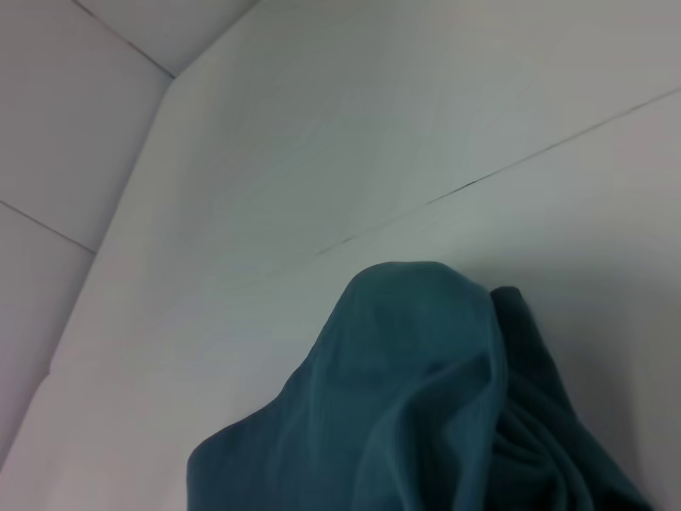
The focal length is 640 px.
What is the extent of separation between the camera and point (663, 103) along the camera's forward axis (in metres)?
0.347

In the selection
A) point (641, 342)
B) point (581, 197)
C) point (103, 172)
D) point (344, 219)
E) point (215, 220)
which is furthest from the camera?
point (103, 172)

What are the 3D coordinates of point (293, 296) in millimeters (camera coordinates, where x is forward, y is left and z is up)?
(521, 43, -31)

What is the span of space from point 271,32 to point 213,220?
13.34 inches

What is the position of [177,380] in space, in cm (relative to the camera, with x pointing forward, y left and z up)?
(59.4, 15.5, -11.2)

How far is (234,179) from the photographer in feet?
2.446

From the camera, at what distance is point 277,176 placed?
0.664m

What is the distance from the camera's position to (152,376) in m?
0.637

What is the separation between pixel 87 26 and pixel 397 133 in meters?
0.819

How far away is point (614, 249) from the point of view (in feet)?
1.059

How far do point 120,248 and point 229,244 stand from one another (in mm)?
329

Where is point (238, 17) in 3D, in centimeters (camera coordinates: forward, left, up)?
(107.6, 17.8, 39.9)

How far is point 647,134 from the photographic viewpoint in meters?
0.345

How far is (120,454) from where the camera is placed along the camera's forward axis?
0.604m

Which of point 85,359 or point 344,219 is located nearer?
point 344,219

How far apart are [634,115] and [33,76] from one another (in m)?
0.961

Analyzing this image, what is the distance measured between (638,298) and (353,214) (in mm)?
259

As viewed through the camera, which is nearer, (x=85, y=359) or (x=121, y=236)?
(x=85, y=359)

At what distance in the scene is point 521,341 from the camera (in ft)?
1.024

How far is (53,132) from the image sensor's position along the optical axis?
1033 millimetres

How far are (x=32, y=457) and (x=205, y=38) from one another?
2.375ft

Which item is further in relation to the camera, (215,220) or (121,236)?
(121,236)

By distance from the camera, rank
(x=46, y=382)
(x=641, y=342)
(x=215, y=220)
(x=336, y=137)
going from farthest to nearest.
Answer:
1. (x=46, y=382)
2. (x=215, y=220)
3. (x=336, y=137)
4. (x=641, y=342)
